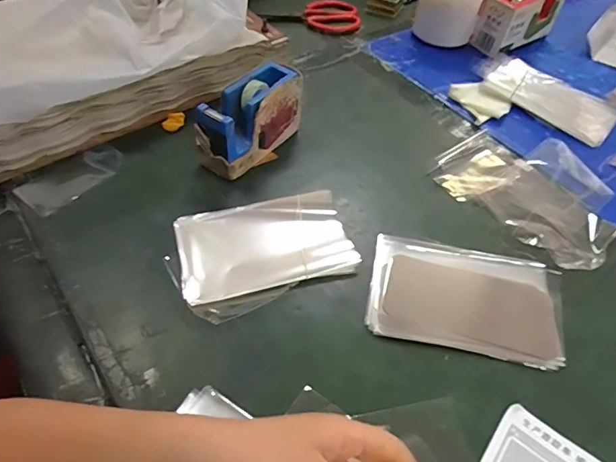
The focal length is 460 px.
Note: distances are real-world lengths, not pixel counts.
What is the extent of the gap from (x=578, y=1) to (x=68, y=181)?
92.8 cm

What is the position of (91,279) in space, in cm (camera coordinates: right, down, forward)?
(-20.7, 4.6, 43.6)

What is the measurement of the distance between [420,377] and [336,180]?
0.786 feet

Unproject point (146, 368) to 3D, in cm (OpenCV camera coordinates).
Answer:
(-13.7, 11.7, 38.8)

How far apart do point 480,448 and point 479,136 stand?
1.253ft

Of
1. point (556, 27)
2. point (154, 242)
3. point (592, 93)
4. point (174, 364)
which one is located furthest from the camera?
point (556, 27)

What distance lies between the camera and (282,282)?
44.6cm

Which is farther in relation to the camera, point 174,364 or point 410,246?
point 410,246

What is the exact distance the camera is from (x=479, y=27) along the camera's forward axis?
0.730m

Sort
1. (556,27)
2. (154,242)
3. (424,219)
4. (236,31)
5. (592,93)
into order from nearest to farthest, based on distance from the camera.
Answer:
(154,242)
(424,219)
(236,31)
(592,93)
(556,27)

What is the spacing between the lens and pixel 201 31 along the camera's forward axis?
59.5cm

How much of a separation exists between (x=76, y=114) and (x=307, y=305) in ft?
1.137

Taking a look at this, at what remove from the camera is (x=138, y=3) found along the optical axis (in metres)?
0.602

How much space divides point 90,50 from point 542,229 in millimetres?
564

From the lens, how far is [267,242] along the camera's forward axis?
46.6cm

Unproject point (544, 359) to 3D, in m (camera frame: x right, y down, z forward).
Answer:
(0.208, 0.113, 0.414)

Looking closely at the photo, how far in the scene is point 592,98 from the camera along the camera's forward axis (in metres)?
0.670

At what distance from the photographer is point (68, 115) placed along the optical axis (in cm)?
52.0

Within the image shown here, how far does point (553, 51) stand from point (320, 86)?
41.4cm

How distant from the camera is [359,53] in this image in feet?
2.377

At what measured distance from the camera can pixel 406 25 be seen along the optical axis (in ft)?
2.658

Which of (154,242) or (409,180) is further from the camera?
(409,180)

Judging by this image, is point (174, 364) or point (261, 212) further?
point (261, 212)
